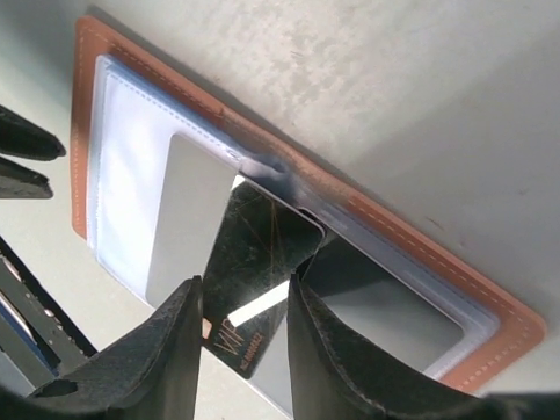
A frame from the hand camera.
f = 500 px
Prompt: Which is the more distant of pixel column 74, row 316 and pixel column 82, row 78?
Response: pixel column 74, row 316

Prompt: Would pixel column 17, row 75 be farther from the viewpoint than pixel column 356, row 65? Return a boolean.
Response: true

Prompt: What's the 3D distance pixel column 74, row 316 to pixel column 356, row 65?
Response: 22.8 centimetres

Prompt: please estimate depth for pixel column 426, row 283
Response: 13.5 centimetres

